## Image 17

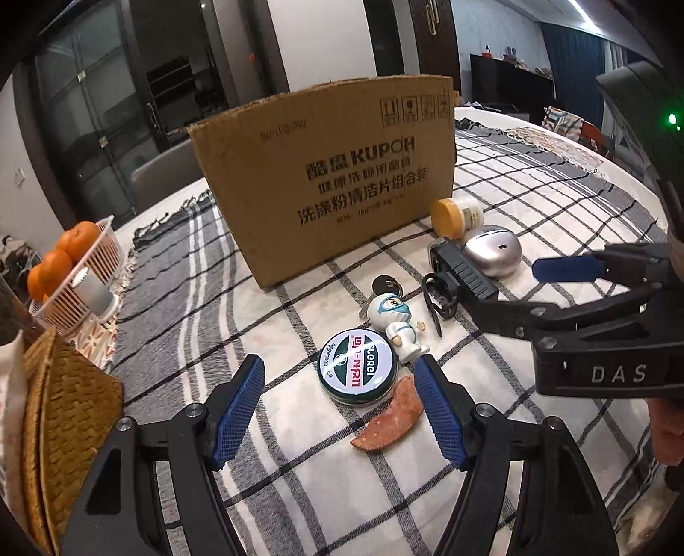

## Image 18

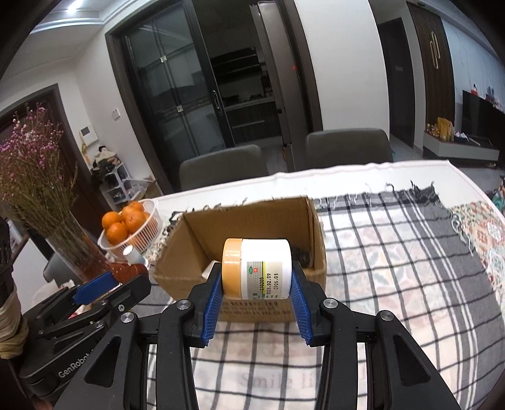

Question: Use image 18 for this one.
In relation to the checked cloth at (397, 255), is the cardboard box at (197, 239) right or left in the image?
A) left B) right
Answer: A)

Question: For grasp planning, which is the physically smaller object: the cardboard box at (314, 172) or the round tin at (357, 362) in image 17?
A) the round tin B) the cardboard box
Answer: A)

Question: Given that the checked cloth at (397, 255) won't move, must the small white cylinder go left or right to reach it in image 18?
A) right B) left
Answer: A)

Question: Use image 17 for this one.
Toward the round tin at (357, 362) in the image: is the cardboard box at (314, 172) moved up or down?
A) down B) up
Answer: A)

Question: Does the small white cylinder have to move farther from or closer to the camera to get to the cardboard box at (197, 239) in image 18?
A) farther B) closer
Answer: A)

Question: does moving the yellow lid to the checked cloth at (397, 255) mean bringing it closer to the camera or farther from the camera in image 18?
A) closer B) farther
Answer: B)

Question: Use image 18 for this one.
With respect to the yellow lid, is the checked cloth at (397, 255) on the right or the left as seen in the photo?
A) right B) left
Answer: A)

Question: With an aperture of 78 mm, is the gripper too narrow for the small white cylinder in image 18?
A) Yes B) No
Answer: B)

